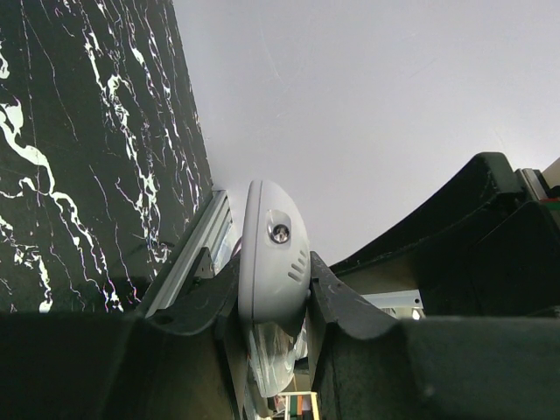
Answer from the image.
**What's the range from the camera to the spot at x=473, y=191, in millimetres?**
133mm

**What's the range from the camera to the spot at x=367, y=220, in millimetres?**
749mm

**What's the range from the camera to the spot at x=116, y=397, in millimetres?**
34mm

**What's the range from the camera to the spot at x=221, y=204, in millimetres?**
703mm

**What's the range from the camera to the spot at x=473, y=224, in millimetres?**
134mm

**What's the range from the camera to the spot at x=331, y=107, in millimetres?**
649mm

